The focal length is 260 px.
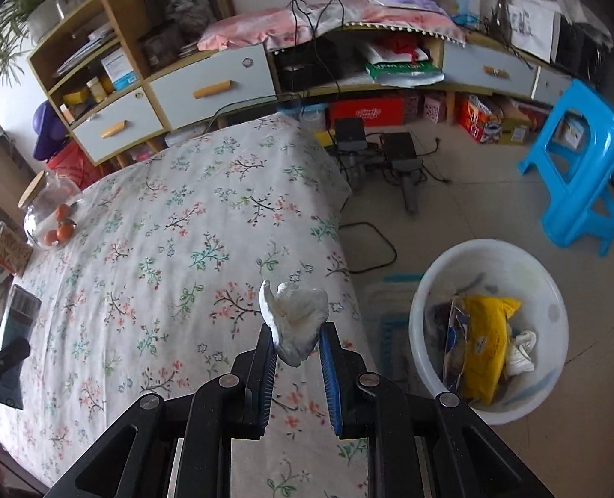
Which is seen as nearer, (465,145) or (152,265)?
(152,265)

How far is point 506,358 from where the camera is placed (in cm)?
21.0

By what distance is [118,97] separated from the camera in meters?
0.598

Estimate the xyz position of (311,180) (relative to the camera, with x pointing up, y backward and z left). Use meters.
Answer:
(0.085, -0.317, -0.006)

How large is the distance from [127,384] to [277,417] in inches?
6.46

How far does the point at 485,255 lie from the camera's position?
0.818 ft

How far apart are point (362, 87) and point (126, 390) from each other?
91.6 centimetres

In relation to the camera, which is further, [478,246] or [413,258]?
[413,258]

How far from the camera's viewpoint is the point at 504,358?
0.658 feet

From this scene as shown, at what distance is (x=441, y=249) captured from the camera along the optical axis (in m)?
0.592

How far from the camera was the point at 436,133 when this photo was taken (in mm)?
858

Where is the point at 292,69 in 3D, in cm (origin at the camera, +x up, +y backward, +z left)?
(54.4, -66.4, 3.8)

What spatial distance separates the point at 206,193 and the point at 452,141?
35.39 inches

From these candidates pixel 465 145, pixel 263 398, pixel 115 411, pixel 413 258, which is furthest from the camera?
pixel 465 145

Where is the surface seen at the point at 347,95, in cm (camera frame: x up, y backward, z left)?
(55.2, -82.4, -14.9)

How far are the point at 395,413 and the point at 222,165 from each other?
0.370 metres

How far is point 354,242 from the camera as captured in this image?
637 mm

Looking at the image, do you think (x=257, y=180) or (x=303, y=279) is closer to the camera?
(x=303, y=279)

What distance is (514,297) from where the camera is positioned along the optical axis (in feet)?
0.837

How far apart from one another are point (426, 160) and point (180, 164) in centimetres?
73.4

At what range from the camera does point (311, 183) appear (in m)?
0.313

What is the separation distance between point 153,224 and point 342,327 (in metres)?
0.281

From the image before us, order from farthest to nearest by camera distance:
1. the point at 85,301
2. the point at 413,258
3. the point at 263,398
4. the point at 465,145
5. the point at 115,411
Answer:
1. the point at 465,145
2. the point at 413,258
3. the point at 85,301
4. the point at 115,411
5. the point at 263,398
